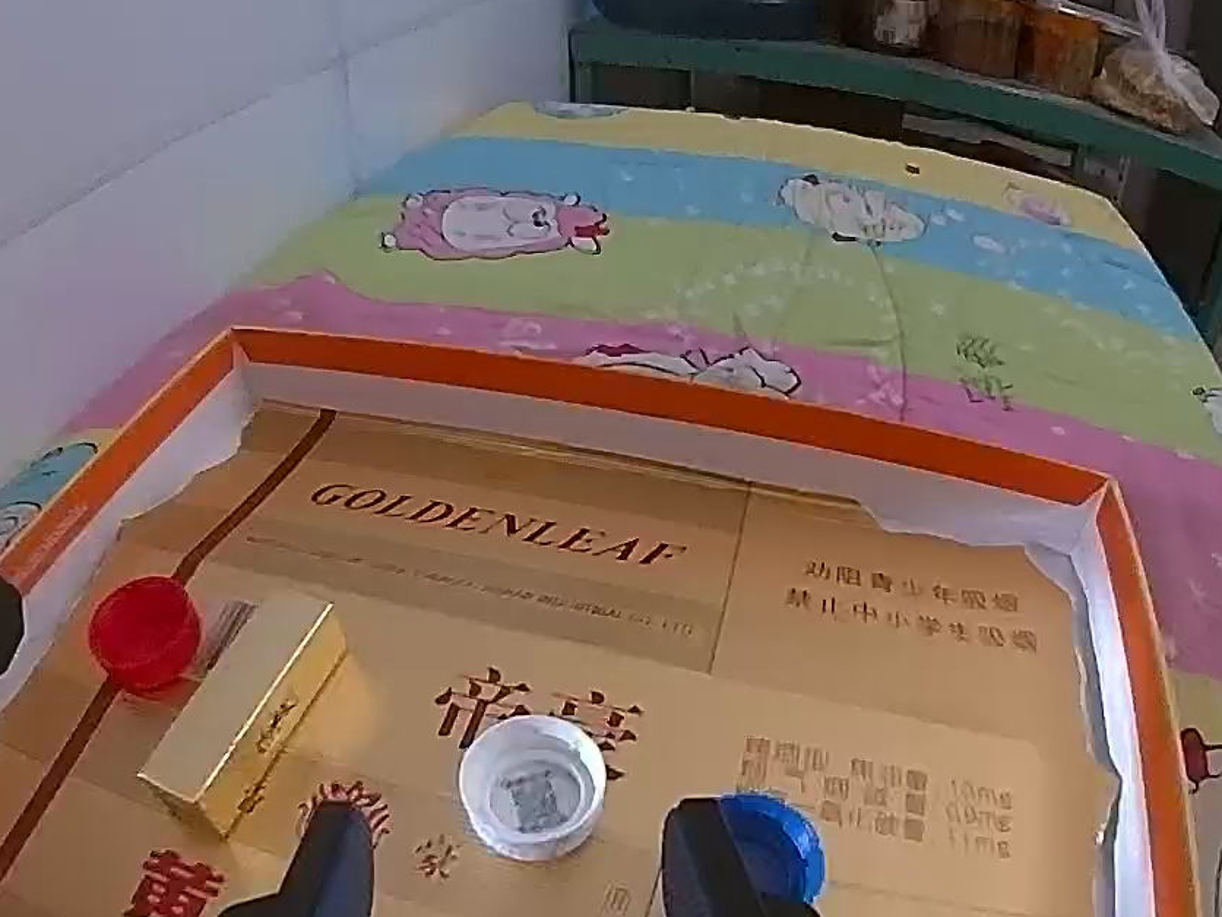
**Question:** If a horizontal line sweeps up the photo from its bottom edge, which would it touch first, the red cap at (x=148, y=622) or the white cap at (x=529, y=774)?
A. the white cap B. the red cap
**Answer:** A.

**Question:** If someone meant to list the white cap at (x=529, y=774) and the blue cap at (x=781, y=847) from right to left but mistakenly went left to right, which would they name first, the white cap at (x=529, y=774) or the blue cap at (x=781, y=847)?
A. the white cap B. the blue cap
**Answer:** A.

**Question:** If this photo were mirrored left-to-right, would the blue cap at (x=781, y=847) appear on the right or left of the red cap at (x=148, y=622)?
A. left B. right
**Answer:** A.

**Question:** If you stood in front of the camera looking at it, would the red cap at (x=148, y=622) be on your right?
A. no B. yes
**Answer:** B.

